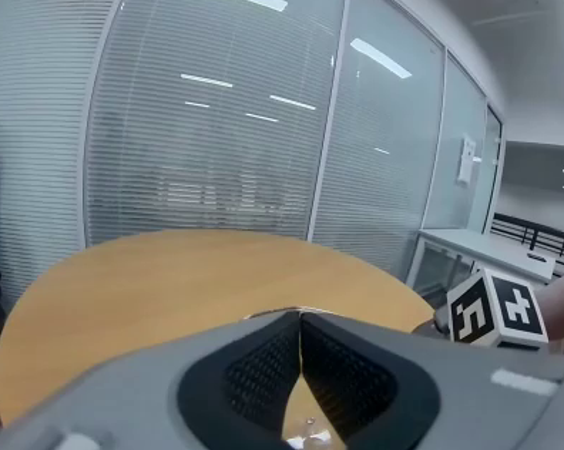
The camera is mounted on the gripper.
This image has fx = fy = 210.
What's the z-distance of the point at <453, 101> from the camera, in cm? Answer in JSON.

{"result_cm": 143.1}

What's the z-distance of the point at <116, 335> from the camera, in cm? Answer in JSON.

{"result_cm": 29.3}

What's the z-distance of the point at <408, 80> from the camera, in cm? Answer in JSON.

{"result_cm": 117.1}

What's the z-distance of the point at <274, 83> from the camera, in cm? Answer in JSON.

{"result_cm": 90.3}

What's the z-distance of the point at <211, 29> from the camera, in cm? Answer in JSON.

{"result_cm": 72.5}

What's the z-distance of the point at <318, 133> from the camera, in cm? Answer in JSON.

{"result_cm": 105.8}

